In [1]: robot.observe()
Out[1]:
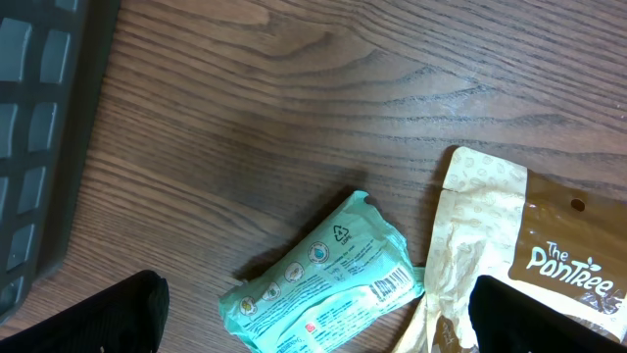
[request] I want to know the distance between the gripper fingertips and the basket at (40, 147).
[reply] That's about 172 mm.
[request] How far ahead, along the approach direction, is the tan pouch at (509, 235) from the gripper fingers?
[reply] Approximately 70 mm.
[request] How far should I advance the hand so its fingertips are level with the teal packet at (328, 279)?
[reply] Close to 77 mm.
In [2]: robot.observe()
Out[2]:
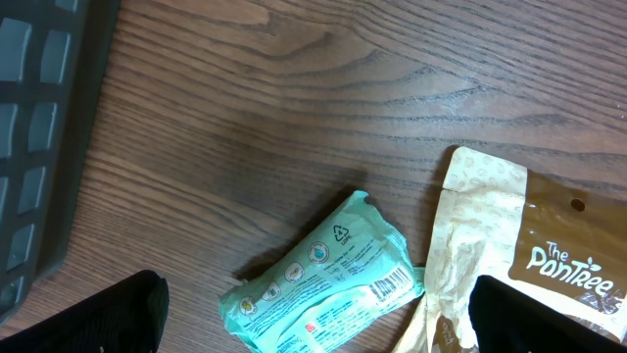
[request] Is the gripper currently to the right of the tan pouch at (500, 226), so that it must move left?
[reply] Nope.
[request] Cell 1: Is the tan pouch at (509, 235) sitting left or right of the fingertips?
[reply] Should be right.
